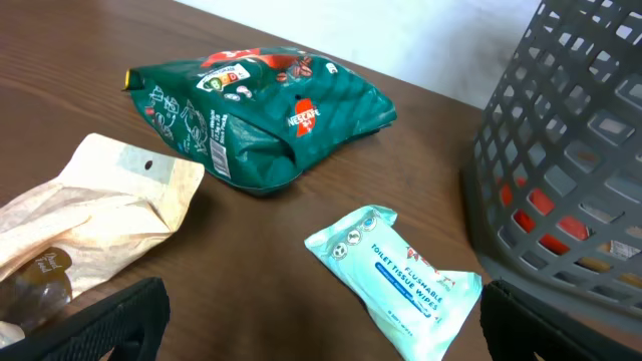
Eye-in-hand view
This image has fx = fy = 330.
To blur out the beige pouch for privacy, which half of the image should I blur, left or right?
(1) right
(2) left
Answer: (2) left
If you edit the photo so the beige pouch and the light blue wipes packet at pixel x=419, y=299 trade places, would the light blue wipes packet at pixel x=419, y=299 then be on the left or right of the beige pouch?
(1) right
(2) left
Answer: (2) left
